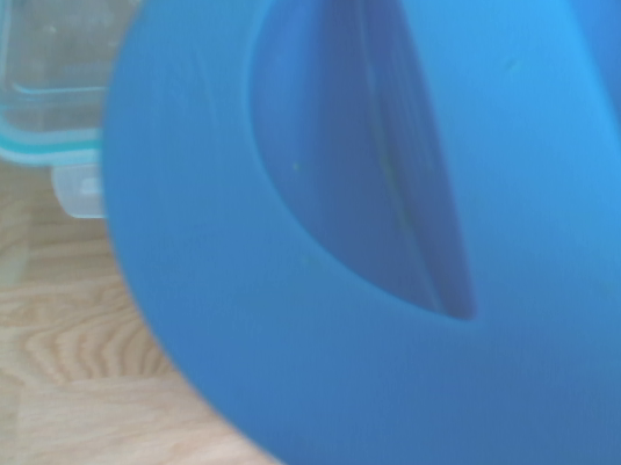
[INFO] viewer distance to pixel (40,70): 0.341 m.
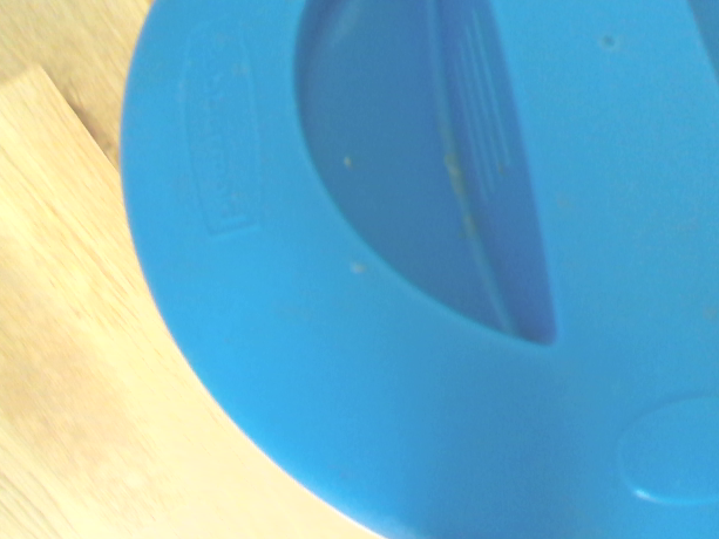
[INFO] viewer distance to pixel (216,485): 0.356 m.
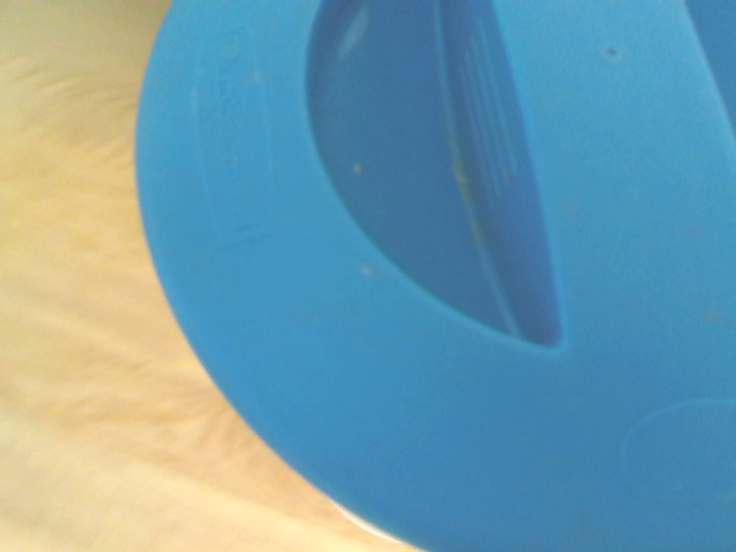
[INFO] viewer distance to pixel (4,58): 0.421 m.
